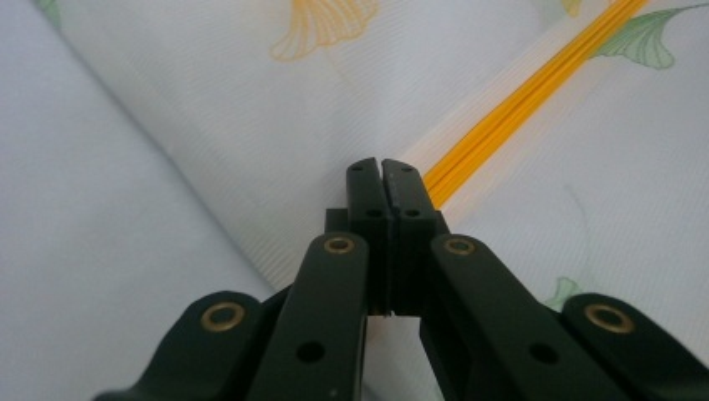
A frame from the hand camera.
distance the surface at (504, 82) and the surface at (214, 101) 4.7 in
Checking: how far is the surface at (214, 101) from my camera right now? 5.1 in
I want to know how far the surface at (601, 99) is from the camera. 6.4 in
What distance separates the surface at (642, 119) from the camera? 6.4 in
